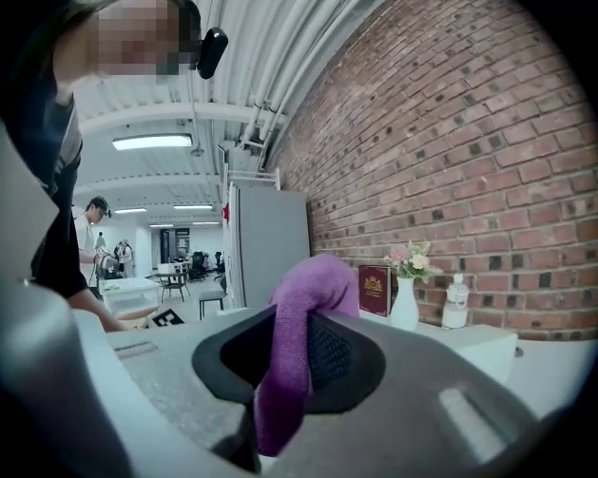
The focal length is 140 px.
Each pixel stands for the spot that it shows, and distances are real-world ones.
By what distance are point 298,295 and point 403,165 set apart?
66.8 centimetres

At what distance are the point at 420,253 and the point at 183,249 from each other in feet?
16.919

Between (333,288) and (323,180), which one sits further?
(323,180)

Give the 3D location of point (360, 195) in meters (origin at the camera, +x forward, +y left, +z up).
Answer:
(0.699, -0.323, 0.226)

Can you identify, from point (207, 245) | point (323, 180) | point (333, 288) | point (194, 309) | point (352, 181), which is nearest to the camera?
point (333, 288)

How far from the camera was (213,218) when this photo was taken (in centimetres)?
398.7

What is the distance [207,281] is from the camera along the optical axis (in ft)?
13.758

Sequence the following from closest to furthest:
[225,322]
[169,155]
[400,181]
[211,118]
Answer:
[225,322] → [400,181] → [211,118] → [169,155]

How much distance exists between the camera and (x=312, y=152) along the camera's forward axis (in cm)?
105.8

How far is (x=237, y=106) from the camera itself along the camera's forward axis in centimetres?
129.1

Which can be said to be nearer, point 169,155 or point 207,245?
point 169,155

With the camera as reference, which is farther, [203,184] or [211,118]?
[203,184]

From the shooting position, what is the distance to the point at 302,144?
1183 mm

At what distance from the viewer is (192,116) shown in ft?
3.633

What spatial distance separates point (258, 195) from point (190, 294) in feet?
12.904

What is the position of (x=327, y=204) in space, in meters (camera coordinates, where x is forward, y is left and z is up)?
(0.953, -0.195, 0.232)

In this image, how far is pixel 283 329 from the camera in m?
0.086

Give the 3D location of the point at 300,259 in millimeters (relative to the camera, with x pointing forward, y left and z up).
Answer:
(1018, -14, -149)

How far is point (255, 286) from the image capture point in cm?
85.6

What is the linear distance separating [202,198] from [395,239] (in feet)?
15.424

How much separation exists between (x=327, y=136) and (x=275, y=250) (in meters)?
0.879

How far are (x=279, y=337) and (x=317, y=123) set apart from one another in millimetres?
1333

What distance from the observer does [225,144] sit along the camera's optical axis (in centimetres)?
180.1
